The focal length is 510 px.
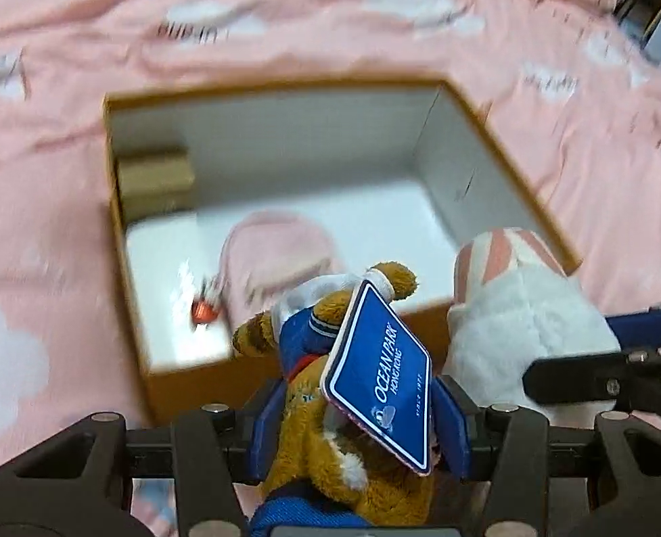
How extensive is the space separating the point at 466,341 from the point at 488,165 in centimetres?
24.7

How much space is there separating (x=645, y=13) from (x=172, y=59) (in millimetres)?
4624

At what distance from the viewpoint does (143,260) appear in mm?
362

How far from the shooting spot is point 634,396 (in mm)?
146

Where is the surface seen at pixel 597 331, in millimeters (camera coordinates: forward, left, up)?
(193, -113, -27)

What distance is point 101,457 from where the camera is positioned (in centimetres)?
8.0

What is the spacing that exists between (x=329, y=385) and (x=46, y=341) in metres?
0.208

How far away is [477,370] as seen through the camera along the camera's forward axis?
19.9cm

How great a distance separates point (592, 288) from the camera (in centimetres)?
40.1

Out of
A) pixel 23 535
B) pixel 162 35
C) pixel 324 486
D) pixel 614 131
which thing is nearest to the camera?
pixel 23 535

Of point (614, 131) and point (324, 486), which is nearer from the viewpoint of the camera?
point (324, 486)

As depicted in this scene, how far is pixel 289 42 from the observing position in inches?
23.36

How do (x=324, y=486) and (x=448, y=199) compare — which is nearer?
(x=324, y=486)

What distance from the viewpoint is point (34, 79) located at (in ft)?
1.378

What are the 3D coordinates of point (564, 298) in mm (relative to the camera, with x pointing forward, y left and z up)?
(203, -102, -13)

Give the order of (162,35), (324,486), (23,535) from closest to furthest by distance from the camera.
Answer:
(23,535), (324,486), (162,35)

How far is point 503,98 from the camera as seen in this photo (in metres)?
0.676

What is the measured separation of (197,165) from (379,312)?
0.317 metres

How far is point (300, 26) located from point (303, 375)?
592 mm

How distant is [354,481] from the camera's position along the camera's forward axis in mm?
113

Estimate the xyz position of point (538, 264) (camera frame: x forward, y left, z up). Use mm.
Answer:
(221, -97, 2)

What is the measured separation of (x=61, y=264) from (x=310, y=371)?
0.227 meters

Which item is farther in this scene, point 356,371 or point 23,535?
point 356,371
